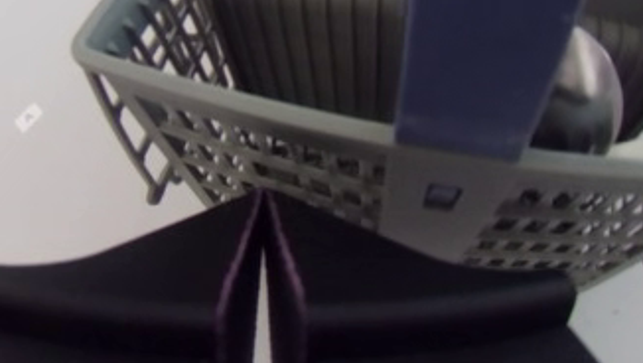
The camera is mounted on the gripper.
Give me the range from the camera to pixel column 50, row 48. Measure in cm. Pixel column 50, row 48 sits about 24.7 centimetres away.
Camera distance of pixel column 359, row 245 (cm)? Pixel column 359, row 245 sits about 6.7 centimetres away.
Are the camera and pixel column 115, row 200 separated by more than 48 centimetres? No.
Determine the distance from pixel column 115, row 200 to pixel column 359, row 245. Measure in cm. Just about 16.3 centimetres.
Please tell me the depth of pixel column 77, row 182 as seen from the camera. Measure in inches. That's 7.9 inches.
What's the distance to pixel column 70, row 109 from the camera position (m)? 0.221 metres or so.
